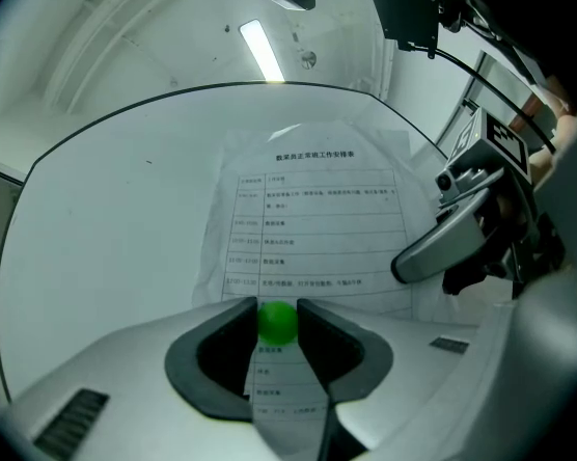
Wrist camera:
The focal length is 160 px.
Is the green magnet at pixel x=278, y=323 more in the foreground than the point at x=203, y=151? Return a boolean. True
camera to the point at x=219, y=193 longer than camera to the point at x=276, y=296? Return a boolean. True
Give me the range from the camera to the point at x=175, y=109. About 21.1 cm
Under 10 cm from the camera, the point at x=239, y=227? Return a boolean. False
